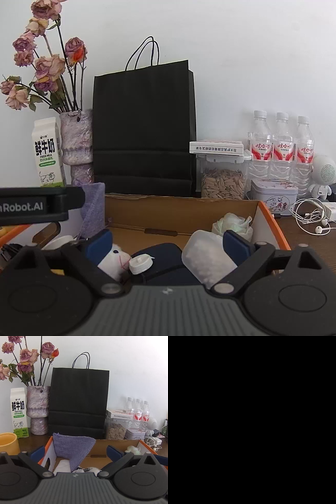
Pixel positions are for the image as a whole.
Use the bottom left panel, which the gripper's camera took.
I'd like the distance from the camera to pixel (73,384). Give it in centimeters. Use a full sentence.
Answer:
The depth of pixel (73,384) is 39.4 centimeters.
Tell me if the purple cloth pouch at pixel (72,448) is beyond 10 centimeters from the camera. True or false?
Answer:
true
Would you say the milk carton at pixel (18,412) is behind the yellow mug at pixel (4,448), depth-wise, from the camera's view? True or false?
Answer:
true
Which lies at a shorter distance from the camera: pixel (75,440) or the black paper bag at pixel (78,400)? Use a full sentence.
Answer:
Comparing pixel (75,440) with the black paper bag at pixel (78,400), the nearer to the camera is pixel (75,440).
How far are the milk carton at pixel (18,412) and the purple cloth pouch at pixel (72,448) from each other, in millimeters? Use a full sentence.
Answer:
A straight line from the milk carton at pixel (18,412) to the purple cloth pouch at pixel (72,448) would be 290 millimeters long.
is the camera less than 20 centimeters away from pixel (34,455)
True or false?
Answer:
true
